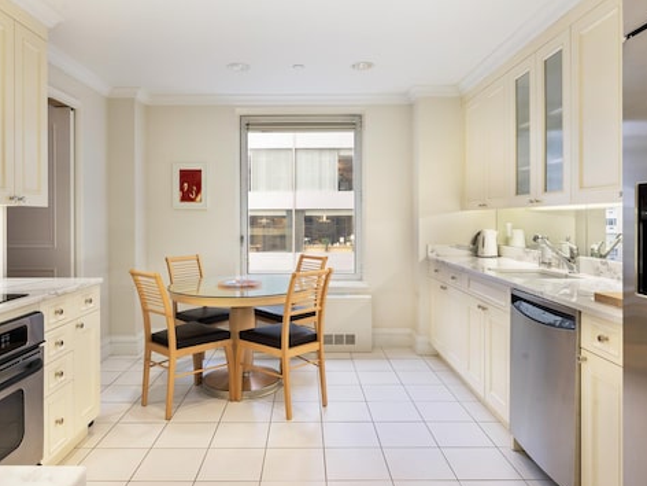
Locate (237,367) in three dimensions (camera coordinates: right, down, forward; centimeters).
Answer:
(-61, 87, 322)

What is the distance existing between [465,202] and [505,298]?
5.59 ft

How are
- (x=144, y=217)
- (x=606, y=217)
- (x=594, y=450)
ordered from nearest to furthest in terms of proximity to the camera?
(x=594, y=450) < (x=606, y=217) < (x=144, y=217)

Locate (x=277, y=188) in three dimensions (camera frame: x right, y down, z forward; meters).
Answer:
(-0.48, -0.56, 4.78)

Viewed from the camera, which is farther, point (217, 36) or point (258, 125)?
point (258, 125)

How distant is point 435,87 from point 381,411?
113 inches

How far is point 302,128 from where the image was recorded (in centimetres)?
470

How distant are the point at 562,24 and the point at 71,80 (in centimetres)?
347

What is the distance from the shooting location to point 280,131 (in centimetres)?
472

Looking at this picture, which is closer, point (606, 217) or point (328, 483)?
point (328, 483)

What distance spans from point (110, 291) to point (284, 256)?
67.5 inches

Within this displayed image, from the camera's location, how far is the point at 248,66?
365 cm

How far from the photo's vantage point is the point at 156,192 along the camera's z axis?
4.53m

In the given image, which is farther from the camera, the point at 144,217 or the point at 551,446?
the point at 144,217

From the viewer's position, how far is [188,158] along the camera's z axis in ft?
14.9

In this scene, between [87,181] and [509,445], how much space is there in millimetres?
3655

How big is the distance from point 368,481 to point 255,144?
11.3 ft

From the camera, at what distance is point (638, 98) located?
138 cm

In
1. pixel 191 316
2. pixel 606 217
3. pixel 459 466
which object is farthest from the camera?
pixel 191 316

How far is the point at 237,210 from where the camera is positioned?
15.3 ft

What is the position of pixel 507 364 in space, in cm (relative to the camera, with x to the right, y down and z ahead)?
(106, 70, 270)

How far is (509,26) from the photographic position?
3.04m

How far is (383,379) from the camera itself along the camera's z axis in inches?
146
